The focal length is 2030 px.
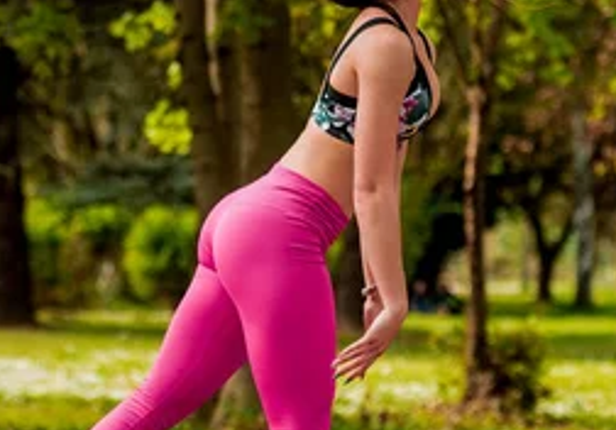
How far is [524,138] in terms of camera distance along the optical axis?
4478 centimetres

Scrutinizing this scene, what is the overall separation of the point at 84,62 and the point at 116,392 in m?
10.9

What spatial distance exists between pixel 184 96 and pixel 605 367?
35.8 ft

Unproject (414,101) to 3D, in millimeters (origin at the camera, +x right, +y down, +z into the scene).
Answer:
(275, -295, 5246)

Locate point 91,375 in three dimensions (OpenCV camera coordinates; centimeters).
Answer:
(-200, 149, 1906)

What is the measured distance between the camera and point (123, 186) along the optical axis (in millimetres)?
28125

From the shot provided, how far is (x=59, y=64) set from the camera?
25.2 metres

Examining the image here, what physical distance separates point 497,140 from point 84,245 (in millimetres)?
10656

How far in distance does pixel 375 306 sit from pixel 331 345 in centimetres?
15

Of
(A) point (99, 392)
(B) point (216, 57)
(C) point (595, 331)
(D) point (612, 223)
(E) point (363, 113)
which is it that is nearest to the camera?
(E) point (363, 113)

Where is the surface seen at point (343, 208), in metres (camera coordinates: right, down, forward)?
(0.09, -0.02, 5.31)

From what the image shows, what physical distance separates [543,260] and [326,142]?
46.9m

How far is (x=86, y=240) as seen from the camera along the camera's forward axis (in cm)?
3661

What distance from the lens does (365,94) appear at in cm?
510

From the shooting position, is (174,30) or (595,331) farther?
(595,331)

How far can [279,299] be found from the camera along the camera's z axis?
519 cm

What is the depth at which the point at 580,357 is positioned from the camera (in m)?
25.3

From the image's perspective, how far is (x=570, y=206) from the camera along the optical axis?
178ft

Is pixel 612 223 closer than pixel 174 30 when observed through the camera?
No

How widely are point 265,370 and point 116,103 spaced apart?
23328mm

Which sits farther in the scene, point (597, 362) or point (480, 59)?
point (597, 362)

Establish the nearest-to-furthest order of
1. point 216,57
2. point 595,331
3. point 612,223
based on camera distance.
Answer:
point 216,57
point 595,331
point 612,223

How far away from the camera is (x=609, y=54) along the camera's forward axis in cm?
2893
